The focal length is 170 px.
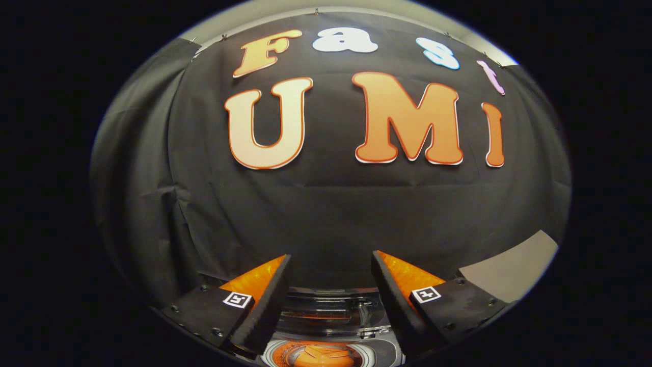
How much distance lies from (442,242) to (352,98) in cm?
64.2

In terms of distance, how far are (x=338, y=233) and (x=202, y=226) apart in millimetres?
596

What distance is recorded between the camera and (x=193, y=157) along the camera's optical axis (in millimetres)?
508

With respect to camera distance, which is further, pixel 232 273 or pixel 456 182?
pixel 232 273

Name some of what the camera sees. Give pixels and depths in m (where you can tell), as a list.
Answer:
- small washing machine [379,348]
- black cloth wall [326,214]: 0.511 m

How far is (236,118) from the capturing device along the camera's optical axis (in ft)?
1.56

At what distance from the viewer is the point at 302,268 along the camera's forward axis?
0.59 m

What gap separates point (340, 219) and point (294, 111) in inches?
16.04

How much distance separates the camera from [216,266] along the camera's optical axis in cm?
60.7

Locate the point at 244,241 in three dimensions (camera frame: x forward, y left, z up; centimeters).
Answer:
(60.0, 35.7, -24.7)

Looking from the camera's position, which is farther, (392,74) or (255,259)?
(255,259)

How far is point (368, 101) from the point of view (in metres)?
0.41

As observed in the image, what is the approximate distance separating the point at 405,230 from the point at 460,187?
259 millimetres

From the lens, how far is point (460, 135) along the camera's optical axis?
1.327ft

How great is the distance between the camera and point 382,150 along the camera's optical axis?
1.440 ft

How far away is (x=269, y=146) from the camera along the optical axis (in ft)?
1.58

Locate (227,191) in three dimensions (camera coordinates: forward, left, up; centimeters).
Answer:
(55.2, 39.3, -0.8)
